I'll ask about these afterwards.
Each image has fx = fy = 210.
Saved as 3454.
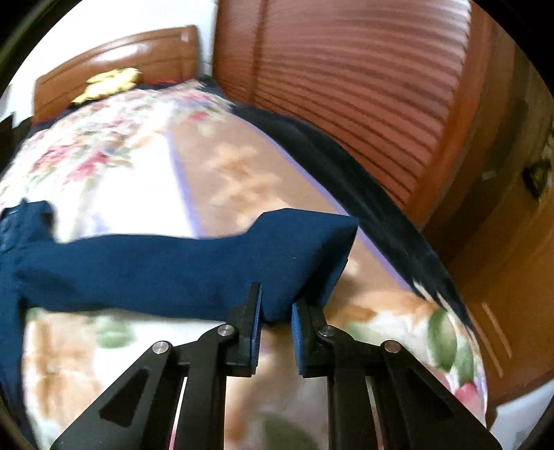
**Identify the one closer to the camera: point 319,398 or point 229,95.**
point 319,398

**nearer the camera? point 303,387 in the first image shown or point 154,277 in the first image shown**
point 303,387 in the first image shown

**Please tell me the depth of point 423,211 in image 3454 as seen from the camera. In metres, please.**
0.261m

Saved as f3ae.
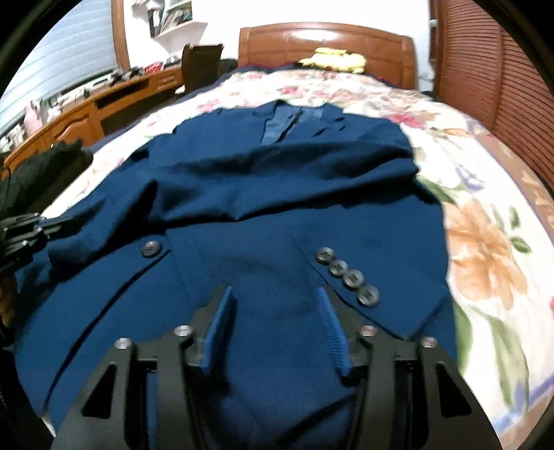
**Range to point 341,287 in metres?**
0.122m

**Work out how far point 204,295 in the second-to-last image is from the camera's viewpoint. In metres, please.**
0.153m

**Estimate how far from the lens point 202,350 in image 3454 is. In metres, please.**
0.065m

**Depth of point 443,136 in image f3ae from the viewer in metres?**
0.373m

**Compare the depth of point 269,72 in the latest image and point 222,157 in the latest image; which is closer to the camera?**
point 222,157 in the latest image

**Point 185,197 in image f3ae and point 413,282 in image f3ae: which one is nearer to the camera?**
point 413,282 in image f3ae

